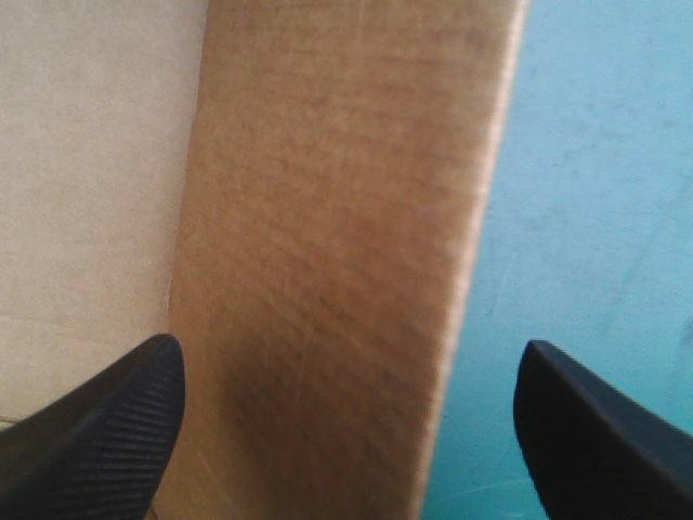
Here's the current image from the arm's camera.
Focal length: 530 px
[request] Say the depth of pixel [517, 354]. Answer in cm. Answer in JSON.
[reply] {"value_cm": 19.1}
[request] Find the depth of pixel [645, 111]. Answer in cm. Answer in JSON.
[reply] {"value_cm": 18.0}
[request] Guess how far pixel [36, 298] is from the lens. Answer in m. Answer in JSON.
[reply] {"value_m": 0.182}
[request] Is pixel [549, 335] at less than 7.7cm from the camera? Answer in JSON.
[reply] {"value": false}
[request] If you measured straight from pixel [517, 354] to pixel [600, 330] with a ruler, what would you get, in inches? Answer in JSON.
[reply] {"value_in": 1.2}
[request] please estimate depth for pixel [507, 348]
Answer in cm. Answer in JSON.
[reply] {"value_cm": 19.1}
